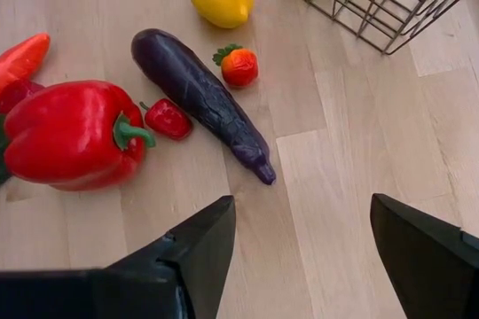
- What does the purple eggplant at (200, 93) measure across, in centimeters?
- 3.5 cm
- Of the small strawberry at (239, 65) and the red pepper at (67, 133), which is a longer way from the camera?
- The small strawberry
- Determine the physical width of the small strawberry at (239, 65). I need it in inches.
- 1.3 in
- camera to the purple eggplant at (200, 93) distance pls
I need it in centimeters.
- 22.8 cm
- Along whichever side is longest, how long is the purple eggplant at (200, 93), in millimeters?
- 153 mm
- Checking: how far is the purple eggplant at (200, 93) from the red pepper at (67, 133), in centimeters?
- 9.3 cm
